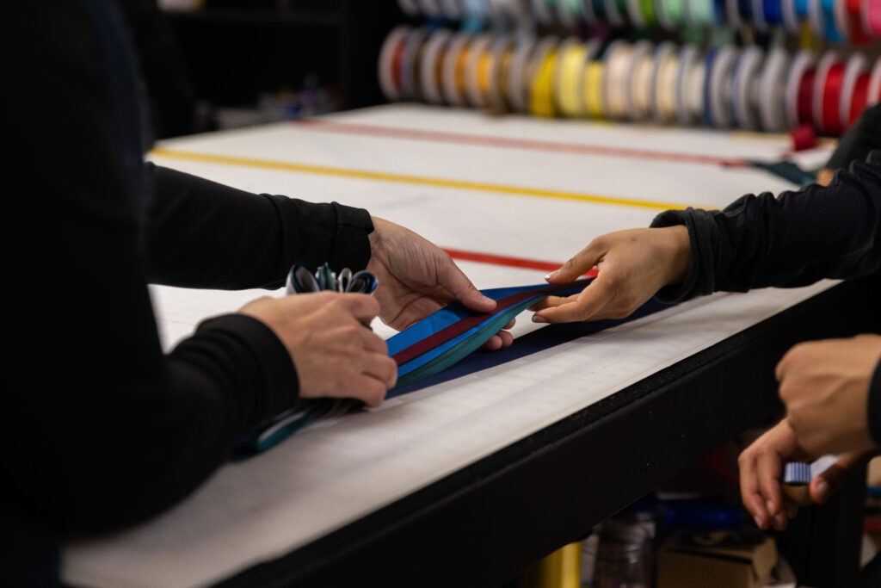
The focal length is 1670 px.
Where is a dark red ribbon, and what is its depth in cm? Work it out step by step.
Position in the image: (833, 101)
Edge pixels: (830, 134), (835, 64)
Apparent size = sqrt((835 - 830)**2 + (134 - 64)**2) = 70 px
True size ~ 13.3 cm
Depth = focal length * true size / apparent size = 1670 * 13.3 / 70 = 317.3 cm
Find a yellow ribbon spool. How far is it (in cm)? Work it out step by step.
Position in the image: (544, 83)
Edge pixels: (540, 115), (549, 43)
Apparent size = sqrt((549 - 540)**2 + (115 - 43)**2) = 73 px
True size ~ 15.1 cm
Depth = focal length * true size / apparent size = 1670 * 15.1 / 73 = 345.4 cm
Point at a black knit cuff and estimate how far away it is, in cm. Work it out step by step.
Position in the image: (256, 362)
Edge pixels: (223, 315), (289, 407)
Apparent size = sqrt((289 - 223)**2 + (407 - 315)**2) = 113 px
True size ~ 11.2 cm
Depth = focal length * true size / apparent size = 1670 * 11.2 / 113 = 165.5 cm
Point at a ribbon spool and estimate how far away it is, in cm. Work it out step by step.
Position in the image: (773, 90)
Edge pixels: (771, 132), (776, 47)
Apparent size = sqrt((776 - 771)**2 + (132 - 47)**2) = 85 px
True size ~ 16.1 cm
Depth = focal length * true size / apparent size = 1670 * 16.1 / 85 = 316.3 cm
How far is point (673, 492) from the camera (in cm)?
233.6
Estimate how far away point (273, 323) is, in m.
1.663
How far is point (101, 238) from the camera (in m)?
1.527
